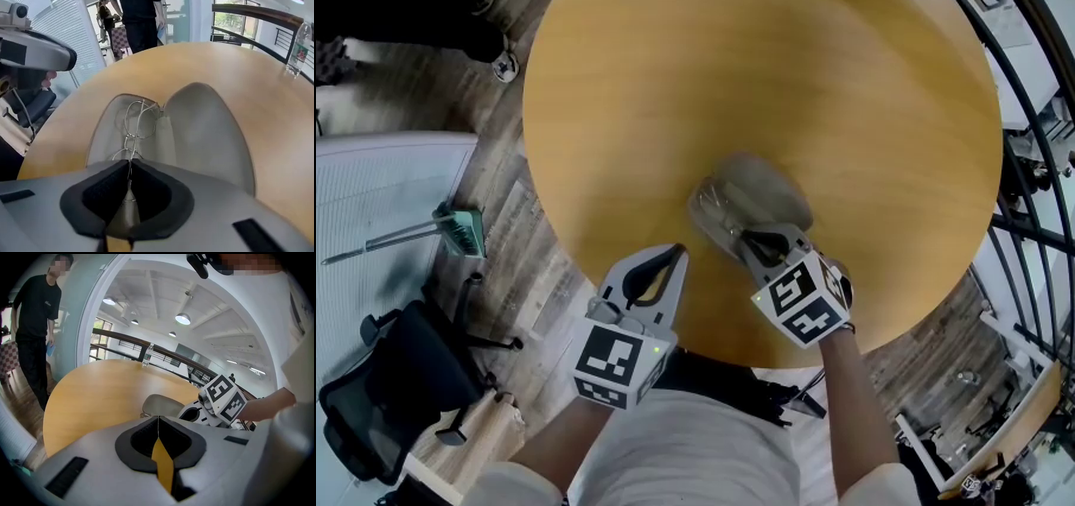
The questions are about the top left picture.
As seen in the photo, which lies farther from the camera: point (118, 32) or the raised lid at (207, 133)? point (118, 32)
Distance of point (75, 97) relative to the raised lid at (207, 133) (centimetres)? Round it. That's roughly 29 centimetres.
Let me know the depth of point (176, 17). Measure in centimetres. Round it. Somewhere near 84 centimetres.
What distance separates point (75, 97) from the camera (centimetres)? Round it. That's 22 centimetres.
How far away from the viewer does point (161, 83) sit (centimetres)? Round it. The depth is 23 centimetres.
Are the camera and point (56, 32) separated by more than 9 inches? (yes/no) yes
